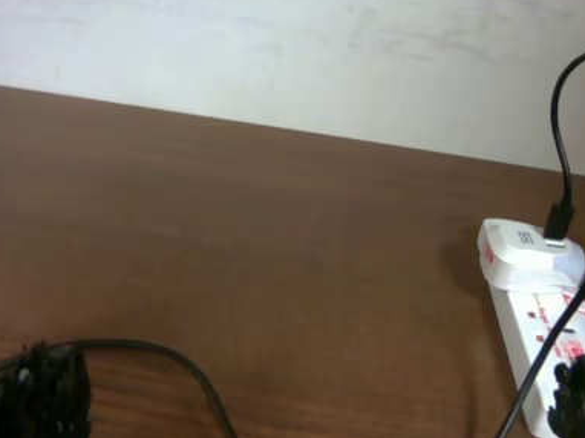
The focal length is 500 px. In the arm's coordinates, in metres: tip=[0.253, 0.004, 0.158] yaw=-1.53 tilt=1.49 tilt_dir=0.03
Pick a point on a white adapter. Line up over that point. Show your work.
White adapter: at (535, 268)
Where the gripper would land: below the image
Offset right in the image ≈ 0.158 m
Offset up in the image ≈ 0.214 m
Image right, in the arm's axes = (cos(yaw), sin(yaw)) = (cos(-1.53), sin(-1.53)) = (0.041, -0.999)
Image up, in the arm's axes = (-sin(yaw), cos(yaw)) = (0.999, 0.041)
Move = offset right × image right + offset up × image up = 0.158 × (0.041, -0.999) + 0.214 × (0.999, 0.041) = (0.220, -0.149) m
Target = tip + move = (0.253, 0.004) + (0.220, -0.149) = (0.473, -0.145) m
Distance to move = √(0.220² + (-0.149)²) = 0.266 m
Already lined up (within 0.02 m)? 0.266 ≥ 0.02, so no
